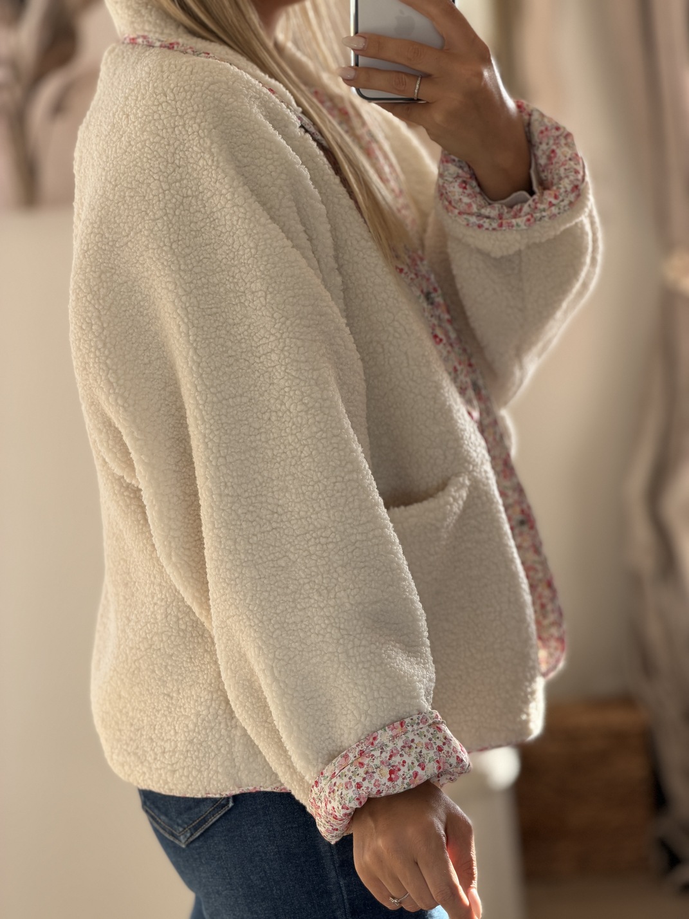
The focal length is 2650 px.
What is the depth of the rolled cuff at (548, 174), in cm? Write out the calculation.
Edge pixels: (453, 216), (571, 133)
Physical size ≈ 10.8 cm
Size in pixels = √((571 − 453)² + (216 − 133)²) = 144 px
Distance = focal length × physical size ÷ size in pixels = 2650 × 10.8 ÷ 144 = 198.8 cm
